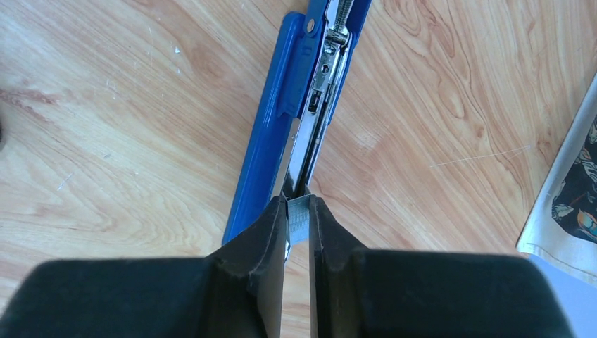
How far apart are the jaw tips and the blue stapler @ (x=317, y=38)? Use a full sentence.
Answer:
The straight-line distance between the gripper tips and the blue stapler @ (x=317, y=38) is 78 mm.
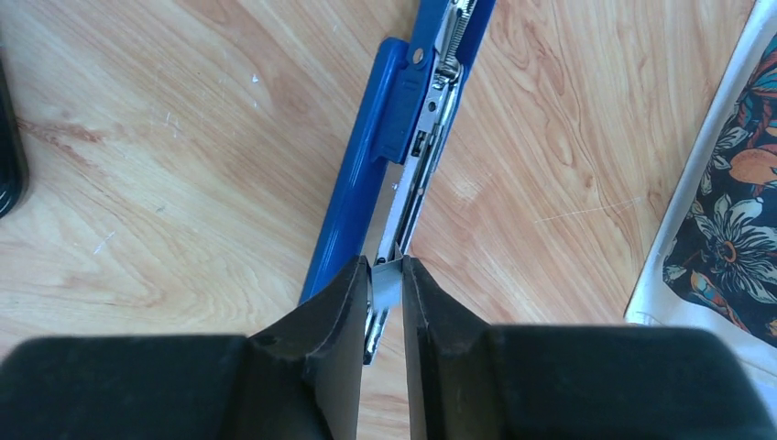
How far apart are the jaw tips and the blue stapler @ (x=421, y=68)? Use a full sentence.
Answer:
The straight-line distance between the gripper tips and the blue stapler @ (x=421, y=68) is 77 mm.
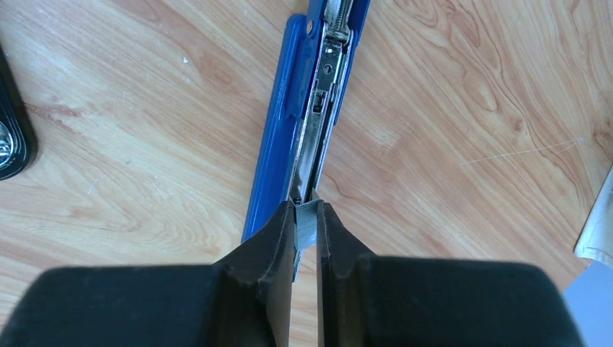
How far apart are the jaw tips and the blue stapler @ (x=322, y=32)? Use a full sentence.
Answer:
The straight-line distance between the gripper tips and the blue stapler @ (x=322, y=32) is 82 mm.
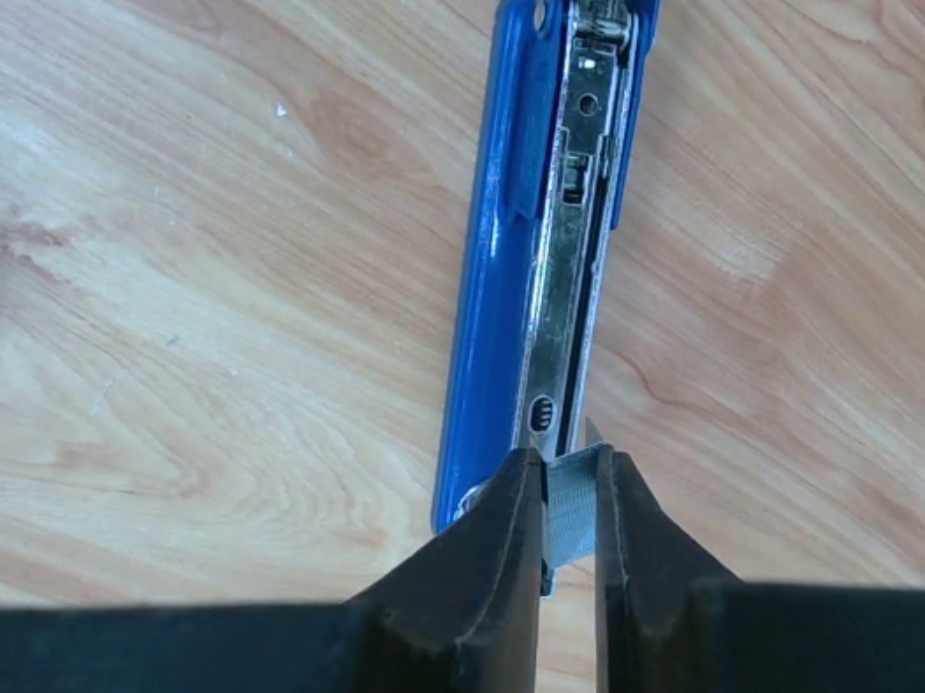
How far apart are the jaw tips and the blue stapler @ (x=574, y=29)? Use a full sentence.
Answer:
The straight-line distance between the gripper tips and the blue stapler @ (x=574, y=29) is 89 mm.
